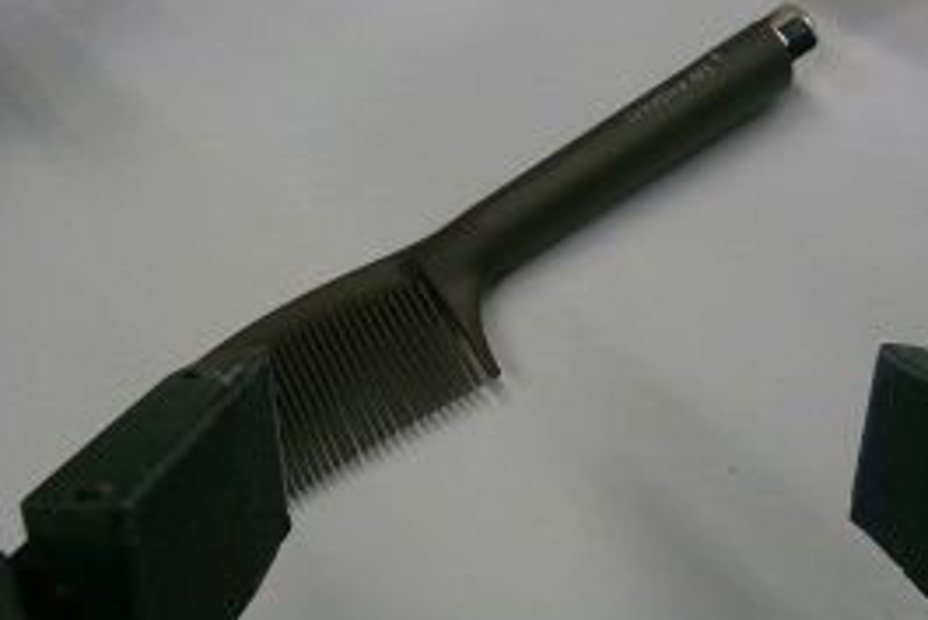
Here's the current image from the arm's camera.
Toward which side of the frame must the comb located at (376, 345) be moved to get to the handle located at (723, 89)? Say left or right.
right
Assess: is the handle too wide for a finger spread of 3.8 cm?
no
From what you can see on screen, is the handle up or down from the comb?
up
